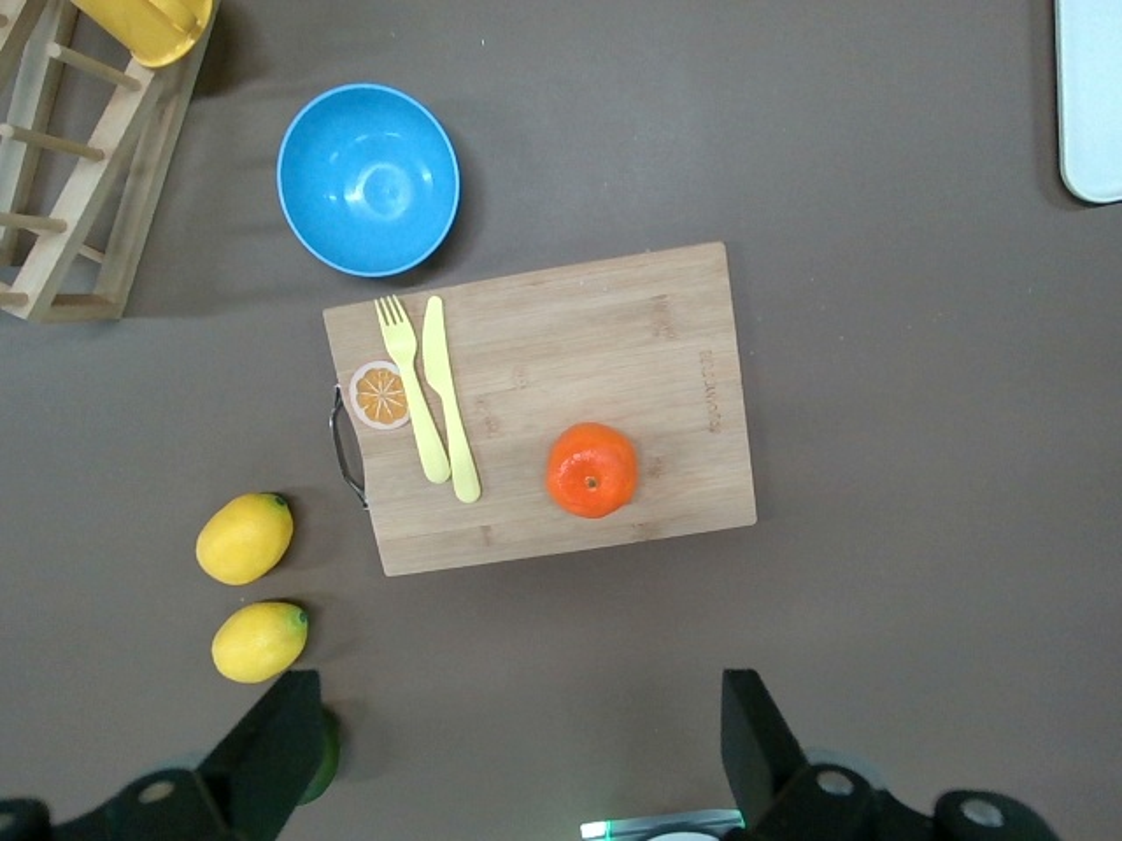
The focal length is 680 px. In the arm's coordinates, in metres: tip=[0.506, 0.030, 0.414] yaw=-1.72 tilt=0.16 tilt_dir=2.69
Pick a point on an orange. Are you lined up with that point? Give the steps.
Orange: pixel (593, 465)
Spot straight below the gripper: (576, 387)
Gap right in the image ≈ 0.013 m
Gap up in the image ≈ -0.049 m
Image right, in the arm's axes = (cos(yaw), sin(yaw)) = (cos(-1.72), sin(-1.72)) = (-0.149, -0.989)
Image up, in the arm's axes = (-sin(yaw), cos(yaw)) = (0.989, -0.149)
Move = gap right × image right + gap up × image up = 0.013 × (-0.149, -0.989) + (-0.049) × (0.989, -0.149) = (-0.050, -0.006) m
New position = tip + move = (0.506, 0.030) + (-0.050, -0.006) = (0.456, 0.024) m
Length of the move = √((-0.050)² + (-0.006)²) = 0.050 m
Lined up (within 0.02 m)? 0.050 ≥ 0.02, so no
